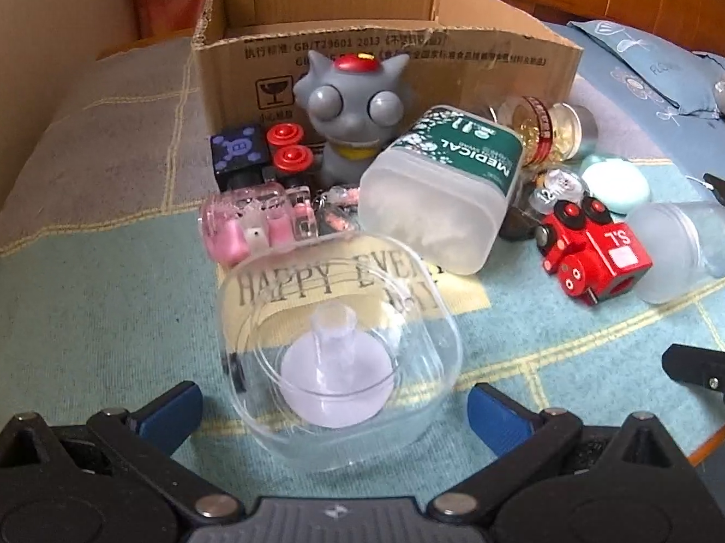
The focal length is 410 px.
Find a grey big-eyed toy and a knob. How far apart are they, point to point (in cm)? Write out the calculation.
Grey big-eyed toy: at (357, 120), depth: about 17.7 cm
Knob: at (335, 360), depth: about 16.0 cm
Difference across the image: about 10.7 cm
Depth difference = 17.7 - 16.0 = 1.7 cm
Straight-line distance = sqrt(difference across the image^2 + depth difference^2) = sqrt(10.7^2 + 1.7^2) = 10.8 cm
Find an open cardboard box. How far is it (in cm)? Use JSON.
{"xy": [459, 69], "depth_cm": 20.9}
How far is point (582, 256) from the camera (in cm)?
16.7
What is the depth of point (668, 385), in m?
0.149
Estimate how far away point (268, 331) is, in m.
0.168
